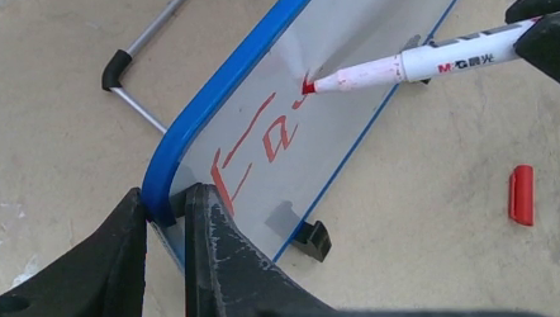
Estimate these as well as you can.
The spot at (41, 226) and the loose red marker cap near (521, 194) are 32 cm apart.
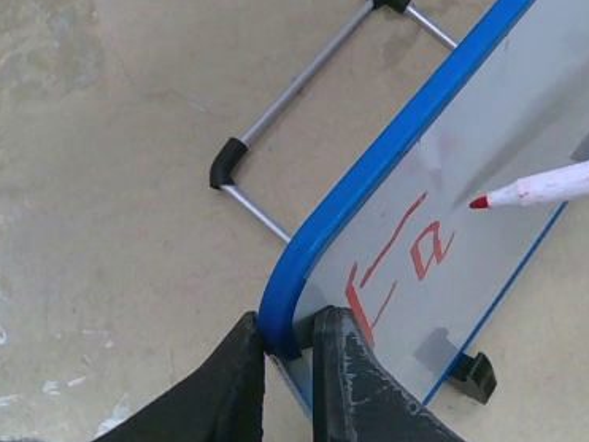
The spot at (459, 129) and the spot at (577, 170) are 4 cm apart.
